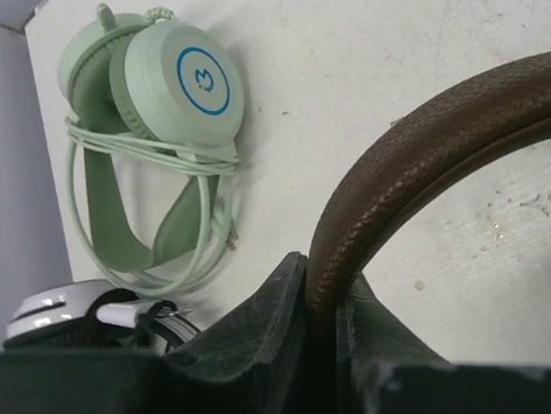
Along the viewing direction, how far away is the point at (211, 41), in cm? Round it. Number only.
39

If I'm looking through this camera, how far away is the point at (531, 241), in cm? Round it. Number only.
27

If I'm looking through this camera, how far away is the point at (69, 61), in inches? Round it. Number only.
16

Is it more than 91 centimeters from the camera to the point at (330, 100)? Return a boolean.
false

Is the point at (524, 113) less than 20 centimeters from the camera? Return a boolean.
true

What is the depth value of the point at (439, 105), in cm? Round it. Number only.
10

